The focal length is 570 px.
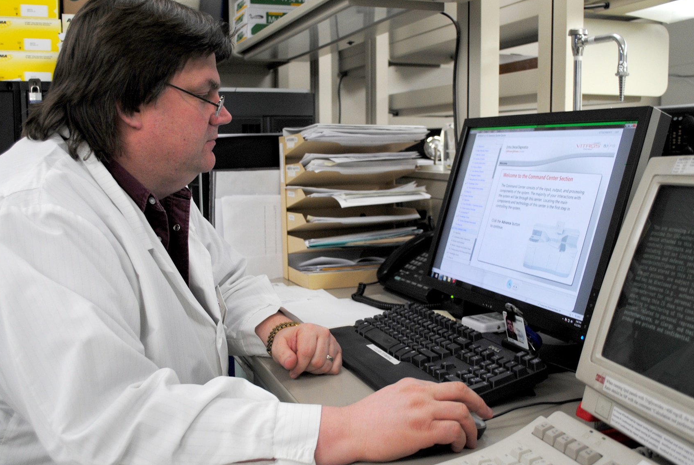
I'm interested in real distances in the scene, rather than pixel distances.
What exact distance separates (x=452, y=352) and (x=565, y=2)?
1.07 metres

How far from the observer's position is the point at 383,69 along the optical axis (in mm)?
2350

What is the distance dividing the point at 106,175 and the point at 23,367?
33cm

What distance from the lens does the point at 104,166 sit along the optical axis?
84 centimetres

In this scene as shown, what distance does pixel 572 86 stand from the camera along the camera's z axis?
1507 millimetres

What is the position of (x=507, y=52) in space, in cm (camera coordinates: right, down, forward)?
(99, -111, 355)

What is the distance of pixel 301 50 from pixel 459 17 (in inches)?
36.0

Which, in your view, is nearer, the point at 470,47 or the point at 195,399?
the point at 195,399

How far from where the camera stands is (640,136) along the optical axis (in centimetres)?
77

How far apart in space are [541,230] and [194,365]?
571mm

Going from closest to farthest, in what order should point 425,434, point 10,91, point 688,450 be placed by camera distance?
point 688,450
point 425,434
point 10,91

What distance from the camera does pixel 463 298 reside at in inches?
40.4

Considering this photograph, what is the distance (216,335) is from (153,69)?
1.42ft

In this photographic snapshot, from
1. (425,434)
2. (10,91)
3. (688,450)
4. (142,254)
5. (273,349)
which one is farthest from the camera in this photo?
(10,91)

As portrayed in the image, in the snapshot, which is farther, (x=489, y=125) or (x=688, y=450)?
(x=489, y=125)

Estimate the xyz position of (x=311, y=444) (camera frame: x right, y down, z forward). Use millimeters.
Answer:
(-39, 232, 623)

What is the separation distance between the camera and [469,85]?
4.73 ft

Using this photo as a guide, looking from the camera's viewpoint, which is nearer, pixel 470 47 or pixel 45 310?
pixel 45 310

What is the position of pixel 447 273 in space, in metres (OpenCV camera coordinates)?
(0.19, 0.08, 1.08)

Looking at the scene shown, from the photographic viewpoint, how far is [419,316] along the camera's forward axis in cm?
101

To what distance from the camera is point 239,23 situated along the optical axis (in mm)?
2227

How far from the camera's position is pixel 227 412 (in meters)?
0.63

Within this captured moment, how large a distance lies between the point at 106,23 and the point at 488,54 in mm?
908
